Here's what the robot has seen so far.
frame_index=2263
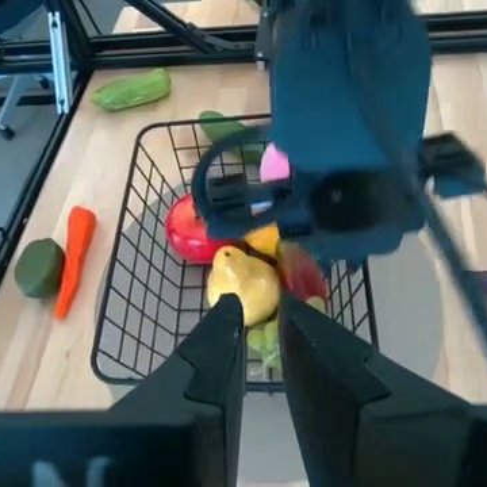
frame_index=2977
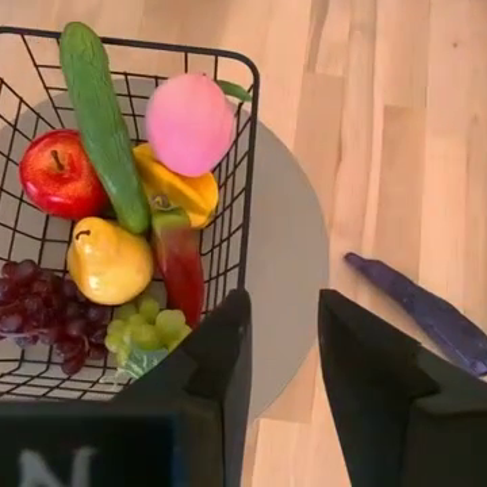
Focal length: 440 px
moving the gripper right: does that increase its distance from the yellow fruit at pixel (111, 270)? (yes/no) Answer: yes
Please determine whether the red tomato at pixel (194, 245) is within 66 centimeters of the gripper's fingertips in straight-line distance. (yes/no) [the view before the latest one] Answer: yes
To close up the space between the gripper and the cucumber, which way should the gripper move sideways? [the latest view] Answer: left
